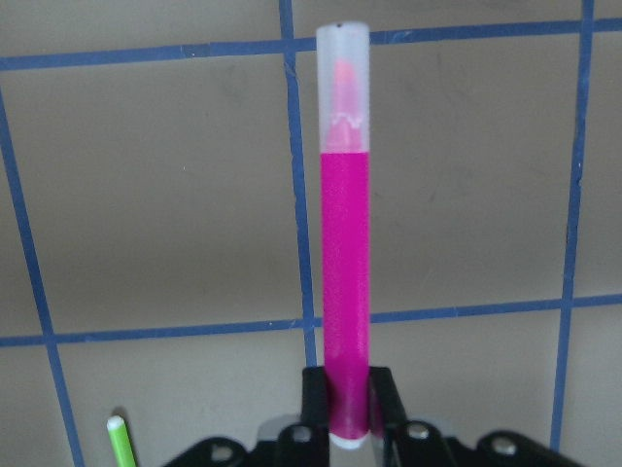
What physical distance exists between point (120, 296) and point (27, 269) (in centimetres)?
8.4

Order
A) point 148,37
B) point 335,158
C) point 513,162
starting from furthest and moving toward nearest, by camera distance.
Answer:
point 513,162, point 148,37, point 335,158

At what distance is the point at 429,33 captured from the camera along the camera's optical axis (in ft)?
1.182

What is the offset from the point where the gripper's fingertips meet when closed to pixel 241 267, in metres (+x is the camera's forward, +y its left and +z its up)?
(0.244, 0.076, 0.028)

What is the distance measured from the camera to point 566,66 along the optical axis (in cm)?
36.8

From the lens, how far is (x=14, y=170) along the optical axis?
1.246 feet

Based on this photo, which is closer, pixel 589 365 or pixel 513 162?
pixel 513 162

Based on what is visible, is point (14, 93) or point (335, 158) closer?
point (335, 158)

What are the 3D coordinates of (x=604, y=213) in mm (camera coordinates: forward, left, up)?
(399, -257, 18)

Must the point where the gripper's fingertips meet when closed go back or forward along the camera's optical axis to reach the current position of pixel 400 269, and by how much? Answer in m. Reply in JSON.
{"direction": "forward", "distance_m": 0.247}

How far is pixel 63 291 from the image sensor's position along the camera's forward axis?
1.334 feet

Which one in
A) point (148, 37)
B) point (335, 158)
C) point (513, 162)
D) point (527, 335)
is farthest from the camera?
point (527, 335)

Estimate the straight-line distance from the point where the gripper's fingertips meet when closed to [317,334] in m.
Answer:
0.264

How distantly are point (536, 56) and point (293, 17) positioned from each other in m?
0.199

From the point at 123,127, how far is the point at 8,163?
0.104 metres

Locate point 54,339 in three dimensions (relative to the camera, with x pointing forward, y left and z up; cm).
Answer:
(41.8, 23.9, -9.8)

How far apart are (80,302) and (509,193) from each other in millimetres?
394

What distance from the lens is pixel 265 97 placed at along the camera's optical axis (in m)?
0.370

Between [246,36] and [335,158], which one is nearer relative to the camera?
[335,158]

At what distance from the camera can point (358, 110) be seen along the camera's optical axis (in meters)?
0.137

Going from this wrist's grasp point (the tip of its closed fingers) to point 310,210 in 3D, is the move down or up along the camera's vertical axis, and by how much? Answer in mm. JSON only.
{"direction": "up", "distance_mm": 78}

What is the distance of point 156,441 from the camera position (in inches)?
17.58

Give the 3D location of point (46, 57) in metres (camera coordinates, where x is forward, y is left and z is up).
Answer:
(0.359, 0.213, 0.140)

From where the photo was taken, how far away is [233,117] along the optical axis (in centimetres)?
37.3

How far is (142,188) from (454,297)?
293 mm

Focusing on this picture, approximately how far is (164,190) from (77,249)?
9.6cm

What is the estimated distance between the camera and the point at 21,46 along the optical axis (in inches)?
14.03
